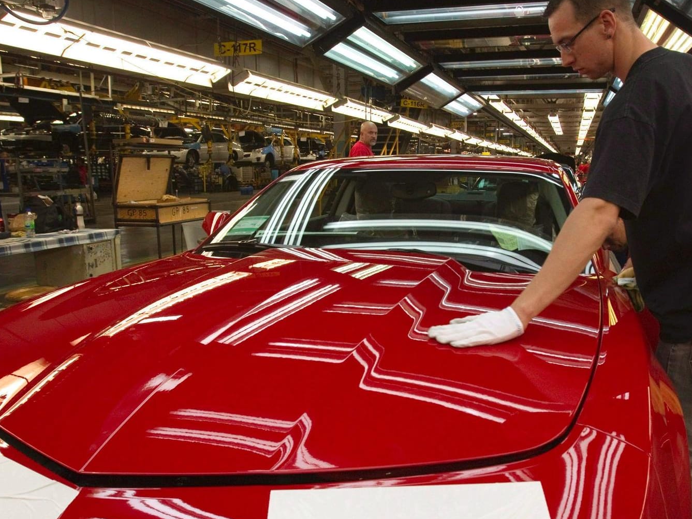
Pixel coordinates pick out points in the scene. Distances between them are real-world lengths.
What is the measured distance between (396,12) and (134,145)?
8570mm

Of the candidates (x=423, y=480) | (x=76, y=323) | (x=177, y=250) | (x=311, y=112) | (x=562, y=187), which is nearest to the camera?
(x=423, y=480)

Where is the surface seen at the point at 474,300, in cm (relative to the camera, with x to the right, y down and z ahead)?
(33, 10, 140)

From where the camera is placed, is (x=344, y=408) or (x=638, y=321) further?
(x=638, y=321)

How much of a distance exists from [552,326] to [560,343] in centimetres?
10

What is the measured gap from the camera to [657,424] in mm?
908

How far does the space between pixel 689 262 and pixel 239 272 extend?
1.20 m

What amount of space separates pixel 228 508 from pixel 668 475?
69 centimetres

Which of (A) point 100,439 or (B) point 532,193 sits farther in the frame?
(B) point 532,193

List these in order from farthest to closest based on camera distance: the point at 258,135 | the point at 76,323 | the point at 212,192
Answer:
1. the point at 212,192
2. the point at 258,135
3. the point at 76,323

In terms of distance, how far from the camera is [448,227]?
6.68 ft

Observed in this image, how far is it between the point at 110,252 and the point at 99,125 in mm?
10646

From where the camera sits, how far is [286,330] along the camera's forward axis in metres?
1.19

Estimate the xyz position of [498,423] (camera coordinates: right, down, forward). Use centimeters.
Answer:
(24, 26, 86)

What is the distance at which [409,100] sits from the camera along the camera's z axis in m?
12.4

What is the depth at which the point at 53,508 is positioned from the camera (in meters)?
0.80

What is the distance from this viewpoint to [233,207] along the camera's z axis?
15961 millimetres

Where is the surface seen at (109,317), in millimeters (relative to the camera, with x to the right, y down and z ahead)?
(-540, 134, 1346)

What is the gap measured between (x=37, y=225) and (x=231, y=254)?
3.83 m

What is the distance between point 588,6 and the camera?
129 cm

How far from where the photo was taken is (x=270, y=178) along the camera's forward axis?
22159 millimetres

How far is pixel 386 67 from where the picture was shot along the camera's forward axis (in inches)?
191

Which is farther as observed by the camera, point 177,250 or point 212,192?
point 212,192
